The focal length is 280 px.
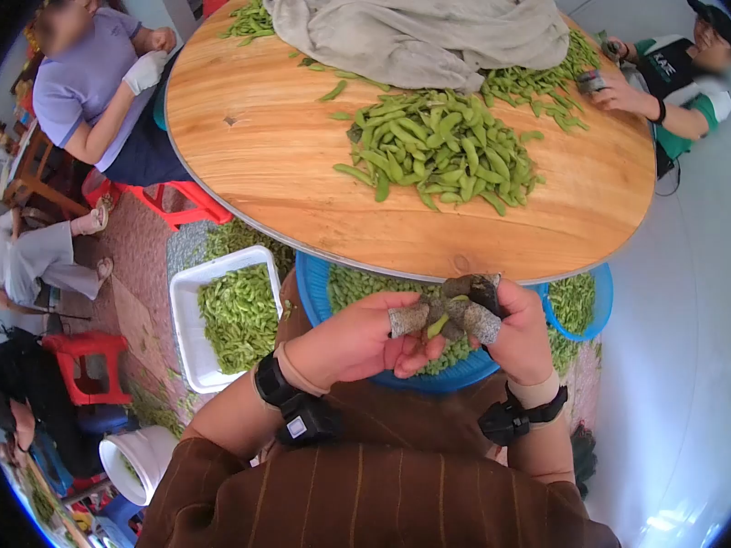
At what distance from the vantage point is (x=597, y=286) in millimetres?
947

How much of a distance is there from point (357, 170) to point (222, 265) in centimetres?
62.8

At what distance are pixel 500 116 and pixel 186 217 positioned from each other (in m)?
1.163

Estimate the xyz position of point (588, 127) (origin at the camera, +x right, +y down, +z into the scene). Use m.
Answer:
(0.392, -0.258, 0.327)

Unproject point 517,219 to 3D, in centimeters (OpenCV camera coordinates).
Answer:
(18.1, -6.5, 29.8)

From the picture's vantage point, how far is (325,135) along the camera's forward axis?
31.8cm

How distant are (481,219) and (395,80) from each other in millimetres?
219

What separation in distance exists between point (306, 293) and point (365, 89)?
1.030 feet

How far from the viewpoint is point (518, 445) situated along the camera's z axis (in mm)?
259

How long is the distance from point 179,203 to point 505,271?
4.497 ft

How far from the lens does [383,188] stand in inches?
11.80

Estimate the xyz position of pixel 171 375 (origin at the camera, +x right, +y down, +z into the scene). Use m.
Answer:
(-0.877, 0.459, 0.985)

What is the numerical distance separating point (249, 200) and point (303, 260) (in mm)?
148

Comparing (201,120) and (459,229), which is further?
(201,120)

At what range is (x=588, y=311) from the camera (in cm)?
95.6

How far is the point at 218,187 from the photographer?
1.011 ft

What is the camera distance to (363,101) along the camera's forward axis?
1.073 feet

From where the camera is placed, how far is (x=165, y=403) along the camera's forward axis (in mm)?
966

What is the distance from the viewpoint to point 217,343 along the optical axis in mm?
818
